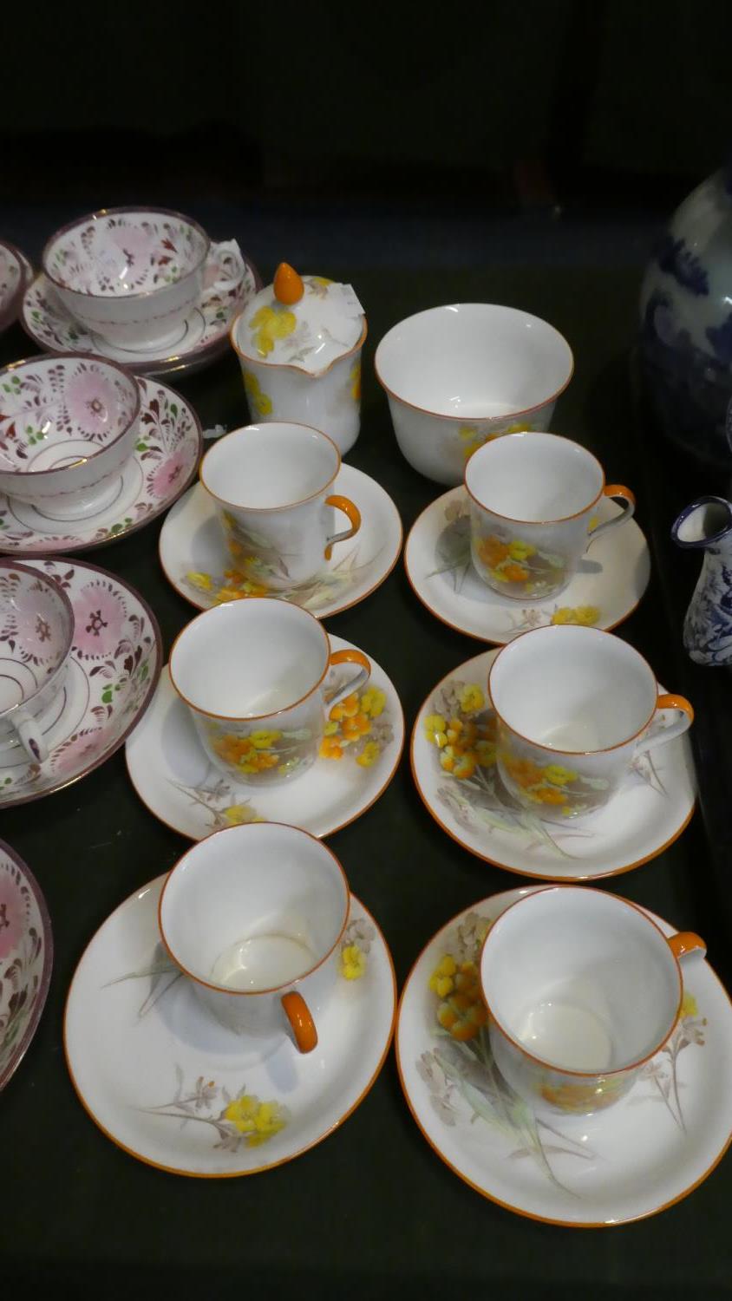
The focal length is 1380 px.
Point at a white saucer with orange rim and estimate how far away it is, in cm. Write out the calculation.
Position in the image: (212, 1066)
Edge pixels: (64, 1042), (381, 1066)
Span in the image = sqrt((381 - 64)^2 + (1066 - 1042)^2) = 318 px
Real span ≈ 11.0 cm
Distance from the camera = focal length * real span / span in the image = 1380 * 11.0 / 318 = 47.7 cm
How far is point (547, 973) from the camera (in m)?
0.49
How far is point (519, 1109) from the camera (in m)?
0.47
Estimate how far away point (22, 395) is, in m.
0.66
